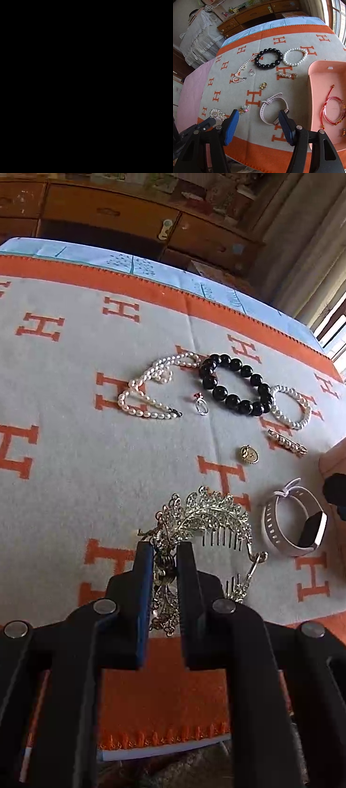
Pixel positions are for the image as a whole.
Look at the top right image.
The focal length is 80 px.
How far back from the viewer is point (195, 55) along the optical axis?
1.28m

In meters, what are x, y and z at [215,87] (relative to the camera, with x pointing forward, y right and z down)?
(0.317, -0.189, 0.002)

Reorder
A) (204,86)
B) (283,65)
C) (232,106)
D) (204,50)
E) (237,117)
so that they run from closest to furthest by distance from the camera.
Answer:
1. (237,117)
2. (283,65)
3. (232,106)
4. (204,86)
5. (204,50)

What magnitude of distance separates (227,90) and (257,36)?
0.918 feet

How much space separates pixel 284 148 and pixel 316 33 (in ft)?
1.29

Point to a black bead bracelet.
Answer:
[268,58]

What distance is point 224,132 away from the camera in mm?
66

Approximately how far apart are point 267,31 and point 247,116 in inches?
14.61

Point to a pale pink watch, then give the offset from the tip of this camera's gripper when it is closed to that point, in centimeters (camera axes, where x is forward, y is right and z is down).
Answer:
[272,107], offset (6.1, 3.1, 0.6)

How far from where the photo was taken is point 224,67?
1.120ft

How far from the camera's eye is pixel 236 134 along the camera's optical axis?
196mm

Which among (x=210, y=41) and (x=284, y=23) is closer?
(x=284, y=23)

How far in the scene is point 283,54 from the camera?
0.23 m

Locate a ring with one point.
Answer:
(252, 73)

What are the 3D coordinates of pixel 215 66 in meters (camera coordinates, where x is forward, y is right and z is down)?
(0.392, -0.237, -0.113)

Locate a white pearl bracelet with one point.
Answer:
[295, 57]

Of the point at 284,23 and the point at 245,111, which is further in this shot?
the point at 284,23

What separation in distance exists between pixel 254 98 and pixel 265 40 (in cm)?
23.8

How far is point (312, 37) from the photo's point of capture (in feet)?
0.70

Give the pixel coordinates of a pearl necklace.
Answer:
(240, 70)

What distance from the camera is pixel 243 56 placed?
314 millimetres

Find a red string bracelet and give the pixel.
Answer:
(334, 112)

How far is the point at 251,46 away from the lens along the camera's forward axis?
1.054 ft
